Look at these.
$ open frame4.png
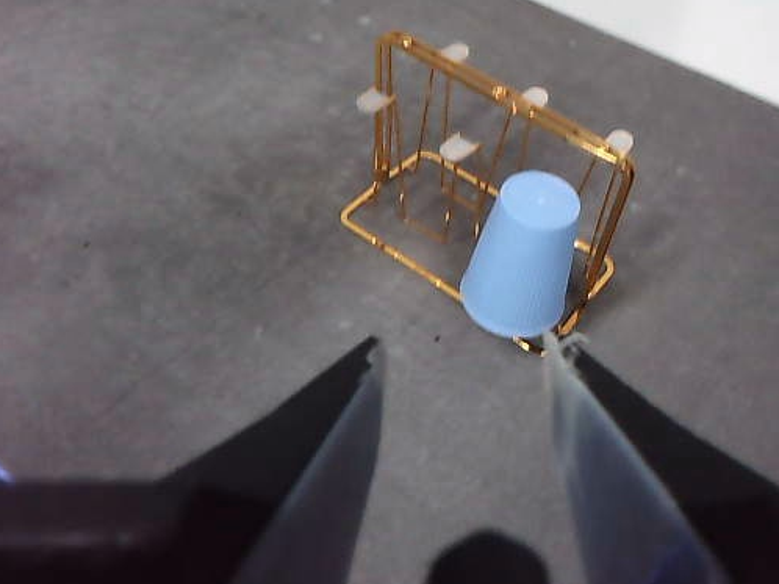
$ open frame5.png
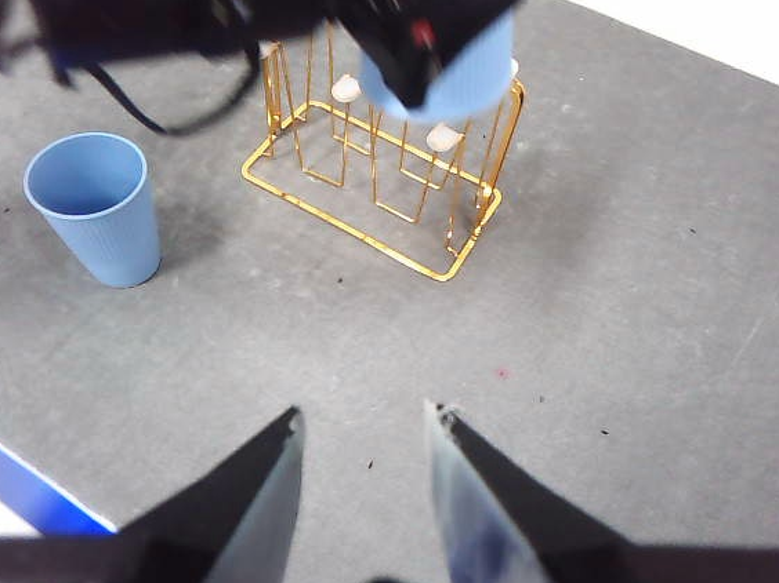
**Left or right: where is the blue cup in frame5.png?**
left

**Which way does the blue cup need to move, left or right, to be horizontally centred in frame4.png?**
left

